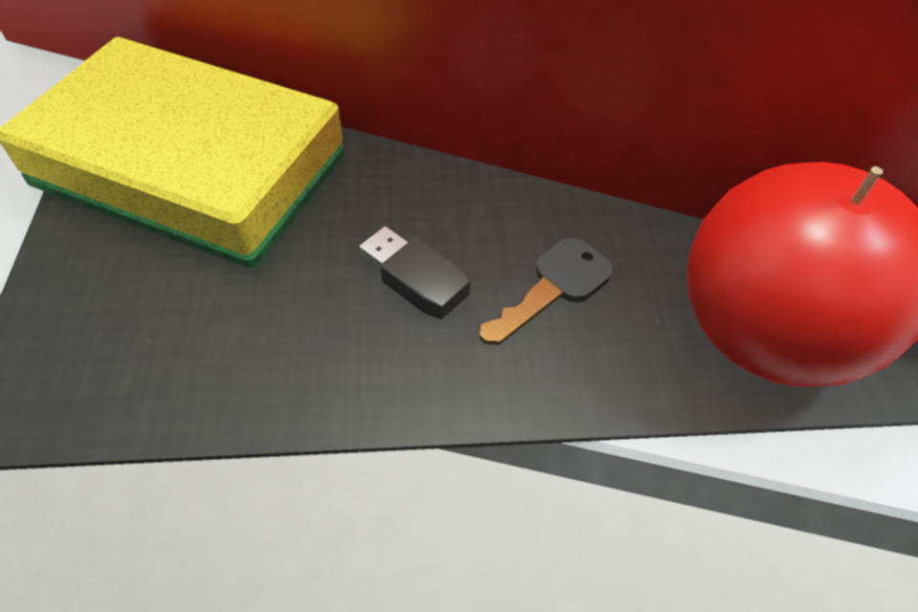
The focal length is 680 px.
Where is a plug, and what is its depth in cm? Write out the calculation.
Pixel: (417, 273)
Edge pixels: (397, 293), (431, 248)
Span in the image = √((431 − 397)² + (293 − 248)²) = 56 px
Real span ≈ 1.8 cm
Depth = focal length × real span / span in the image = 680 × 1.8 / 56 = 21.9 cm
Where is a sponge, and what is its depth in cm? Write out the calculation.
Pixel: (178, 148)
Edge pixels: (44, 93), (314, 194)
Span in the image = √((314 − 44)² + (194 − 93)²) = 288 px
Real span ≈ 10.0 cm
Depth = focal length × real span / span in the image = 680 × 10.0 / 288 = 23.6 cm
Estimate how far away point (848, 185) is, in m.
0.172
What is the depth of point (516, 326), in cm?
21.1
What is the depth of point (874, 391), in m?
0.204
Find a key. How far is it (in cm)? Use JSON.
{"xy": [554, 284], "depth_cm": 22.1}
